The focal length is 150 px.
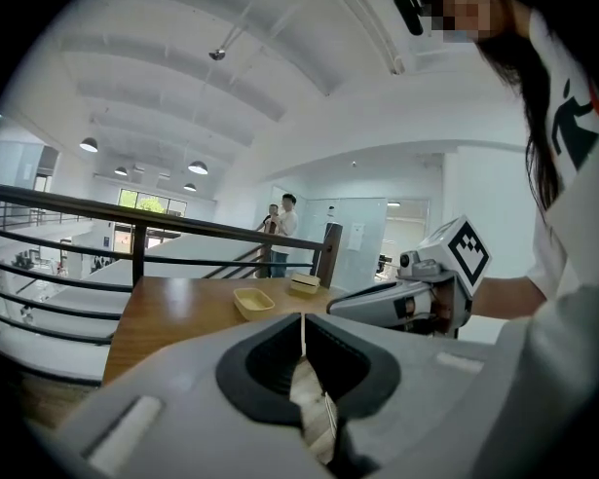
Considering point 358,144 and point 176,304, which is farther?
point 358,144

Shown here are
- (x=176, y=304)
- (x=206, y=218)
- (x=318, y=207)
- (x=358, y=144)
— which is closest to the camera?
(x=176, y=304)

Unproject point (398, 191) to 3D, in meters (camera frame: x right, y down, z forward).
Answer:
(2.134, -1.046, 2.717)

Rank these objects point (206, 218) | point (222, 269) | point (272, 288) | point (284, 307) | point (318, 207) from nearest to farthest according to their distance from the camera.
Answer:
point (284, 307)
point (272, 288)
point (222, 269)
point (318, 207)
point (206, 218)

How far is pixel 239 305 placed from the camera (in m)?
0.472

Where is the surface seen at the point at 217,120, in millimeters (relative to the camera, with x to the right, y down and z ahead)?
(-2013, -2924, 2746)

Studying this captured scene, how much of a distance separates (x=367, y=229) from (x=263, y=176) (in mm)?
2555

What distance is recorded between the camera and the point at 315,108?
1.998m

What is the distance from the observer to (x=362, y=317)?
0.128 meters

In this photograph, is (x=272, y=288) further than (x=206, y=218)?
No

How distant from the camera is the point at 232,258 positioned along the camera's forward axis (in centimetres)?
228.4

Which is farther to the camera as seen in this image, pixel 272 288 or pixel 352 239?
pixel 352 239

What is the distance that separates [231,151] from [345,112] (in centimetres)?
372.3

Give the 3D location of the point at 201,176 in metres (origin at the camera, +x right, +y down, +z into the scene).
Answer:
(-3.926, -2.510, 4.988)

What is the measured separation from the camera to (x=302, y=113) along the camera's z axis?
2.216 m

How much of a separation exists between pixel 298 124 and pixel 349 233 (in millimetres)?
2597

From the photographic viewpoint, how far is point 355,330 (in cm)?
7.0

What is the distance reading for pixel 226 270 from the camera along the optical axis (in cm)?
225.6

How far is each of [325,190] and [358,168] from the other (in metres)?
1.072

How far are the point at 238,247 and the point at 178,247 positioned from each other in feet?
3.034

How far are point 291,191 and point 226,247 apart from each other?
2.645 m

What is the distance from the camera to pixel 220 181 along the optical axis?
17.003 ft

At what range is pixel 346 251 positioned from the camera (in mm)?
3468
